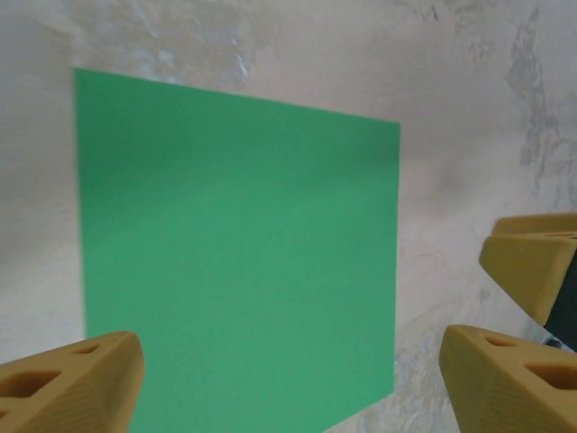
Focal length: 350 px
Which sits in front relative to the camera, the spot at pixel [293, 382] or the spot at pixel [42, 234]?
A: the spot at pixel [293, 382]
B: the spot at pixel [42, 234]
B

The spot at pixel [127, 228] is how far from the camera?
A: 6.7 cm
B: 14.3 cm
B

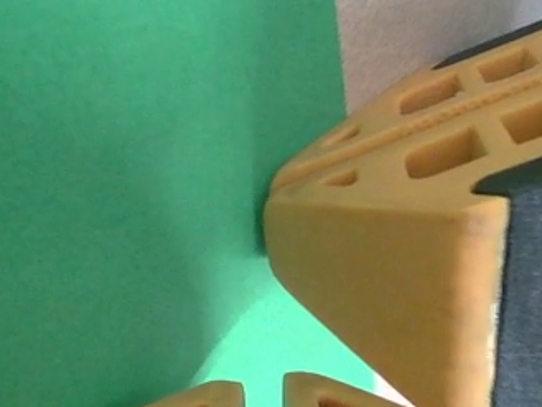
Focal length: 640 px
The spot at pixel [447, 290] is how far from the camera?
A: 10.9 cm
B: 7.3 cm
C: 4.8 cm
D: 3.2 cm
B

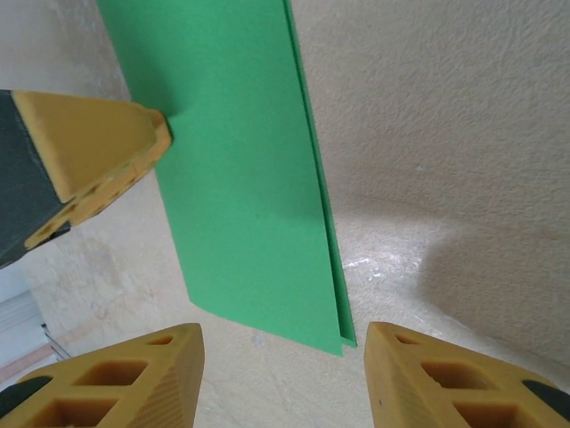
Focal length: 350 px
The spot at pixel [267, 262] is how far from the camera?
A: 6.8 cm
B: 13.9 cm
B

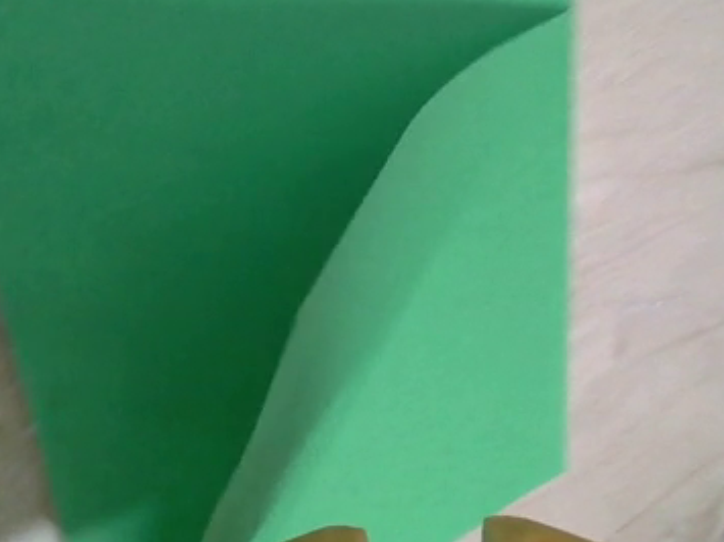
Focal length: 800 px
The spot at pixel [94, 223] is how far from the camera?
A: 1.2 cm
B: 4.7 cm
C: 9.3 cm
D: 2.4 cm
C

